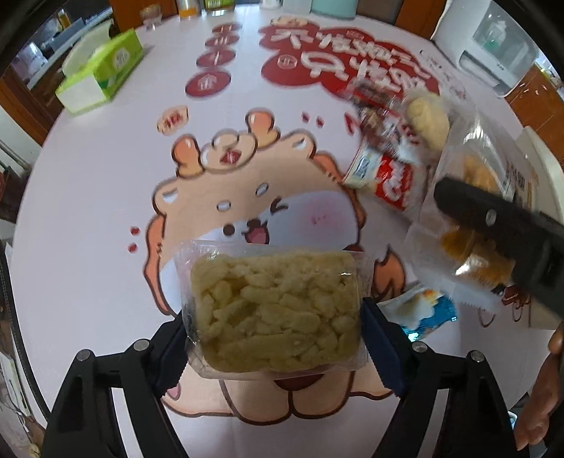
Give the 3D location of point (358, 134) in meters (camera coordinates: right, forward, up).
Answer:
(0.075, 0.199, 0.094)

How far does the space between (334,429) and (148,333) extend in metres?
0.162

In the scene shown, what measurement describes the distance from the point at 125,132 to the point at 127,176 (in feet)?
0.218

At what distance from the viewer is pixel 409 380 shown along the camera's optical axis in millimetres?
52

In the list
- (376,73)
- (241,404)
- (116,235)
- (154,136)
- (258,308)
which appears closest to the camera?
(258,308)

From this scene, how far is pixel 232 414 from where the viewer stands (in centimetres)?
11.9

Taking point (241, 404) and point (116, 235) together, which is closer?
point (241, 404)

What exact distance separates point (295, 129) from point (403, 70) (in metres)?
0.262

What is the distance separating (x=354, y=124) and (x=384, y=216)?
100 mm

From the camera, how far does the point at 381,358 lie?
0.071m

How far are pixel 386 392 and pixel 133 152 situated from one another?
31.4 cm

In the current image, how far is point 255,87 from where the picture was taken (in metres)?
0.212

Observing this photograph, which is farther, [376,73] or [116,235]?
[376,73]

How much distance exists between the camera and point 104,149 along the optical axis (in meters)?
0.180

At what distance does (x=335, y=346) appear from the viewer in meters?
0.085

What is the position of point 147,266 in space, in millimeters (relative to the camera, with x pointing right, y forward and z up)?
(-103, 149, -28)

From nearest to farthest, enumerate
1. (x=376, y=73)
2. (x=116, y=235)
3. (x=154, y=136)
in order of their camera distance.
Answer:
(x=116, y=235), (x=154, y=136), (x=376, y=73)

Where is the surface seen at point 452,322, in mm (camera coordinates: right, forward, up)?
(158, 148, -82)

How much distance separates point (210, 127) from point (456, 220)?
20.5 cm

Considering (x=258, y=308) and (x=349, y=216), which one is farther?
(x=349, y=216)

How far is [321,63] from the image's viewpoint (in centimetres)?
23.8

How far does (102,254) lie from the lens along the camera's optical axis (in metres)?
0.148

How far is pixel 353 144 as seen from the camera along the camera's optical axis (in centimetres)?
19.3
